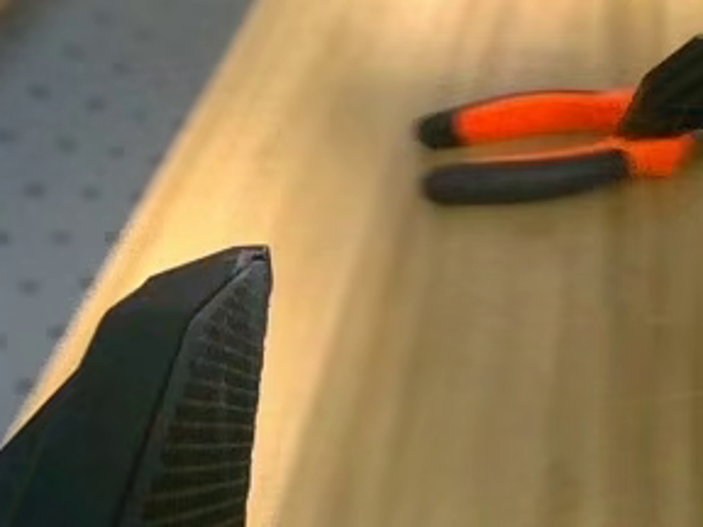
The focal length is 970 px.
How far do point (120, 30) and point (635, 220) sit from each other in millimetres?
210

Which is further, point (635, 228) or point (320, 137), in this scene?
point (320, 137)

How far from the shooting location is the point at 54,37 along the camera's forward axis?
34.1 centimetres

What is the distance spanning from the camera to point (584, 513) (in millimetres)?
274

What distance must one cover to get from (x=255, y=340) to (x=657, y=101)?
0.713 ft

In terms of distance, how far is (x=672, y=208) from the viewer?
34.4cm

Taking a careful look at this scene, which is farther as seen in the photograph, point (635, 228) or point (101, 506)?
point (635, 228)

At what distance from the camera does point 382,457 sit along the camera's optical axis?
0.985ft

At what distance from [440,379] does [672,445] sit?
0.075 metres

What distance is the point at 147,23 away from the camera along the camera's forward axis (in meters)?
0.400

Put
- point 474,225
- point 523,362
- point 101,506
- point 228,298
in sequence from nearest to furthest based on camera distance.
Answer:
point 101,506 < point 228,298 < point 523,362 < point 474,225

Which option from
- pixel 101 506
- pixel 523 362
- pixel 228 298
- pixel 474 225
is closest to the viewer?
pixel 101 506

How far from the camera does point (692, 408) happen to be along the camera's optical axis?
11.35 inches

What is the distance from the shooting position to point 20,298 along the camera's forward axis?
0.336m

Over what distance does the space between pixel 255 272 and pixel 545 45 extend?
1.167ft

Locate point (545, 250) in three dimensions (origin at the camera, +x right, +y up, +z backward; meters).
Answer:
(0.070, 0.005, -0.344)

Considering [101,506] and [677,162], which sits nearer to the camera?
[101,506]

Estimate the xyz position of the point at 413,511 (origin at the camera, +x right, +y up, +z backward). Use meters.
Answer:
(0.019, -0.072, -0.286)

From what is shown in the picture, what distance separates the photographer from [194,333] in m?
0.081

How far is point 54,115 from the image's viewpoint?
0.345m

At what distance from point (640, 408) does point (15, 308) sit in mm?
205

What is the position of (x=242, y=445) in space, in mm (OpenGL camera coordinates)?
(-10, -17, -93)

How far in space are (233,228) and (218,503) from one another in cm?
30.3
